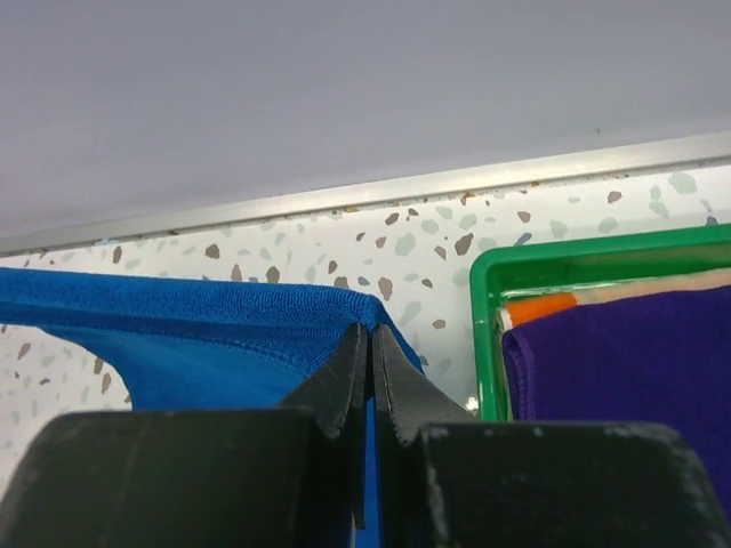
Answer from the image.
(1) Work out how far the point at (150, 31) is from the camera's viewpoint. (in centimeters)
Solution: The point at (150, 31) sits about 26.3 centimeters away.
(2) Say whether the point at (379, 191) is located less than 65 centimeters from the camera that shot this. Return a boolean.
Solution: True
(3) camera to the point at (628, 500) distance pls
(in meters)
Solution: It's about 0.029 meters away.
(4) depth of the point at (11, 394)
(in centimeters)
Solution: It's 48.8 centimeters away.
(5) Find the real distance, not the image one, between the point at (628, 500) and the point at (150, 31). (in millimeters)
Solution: Somewhere around 321 millimeters.
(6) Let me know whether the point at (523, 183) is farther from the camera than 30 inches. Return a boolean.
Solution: False
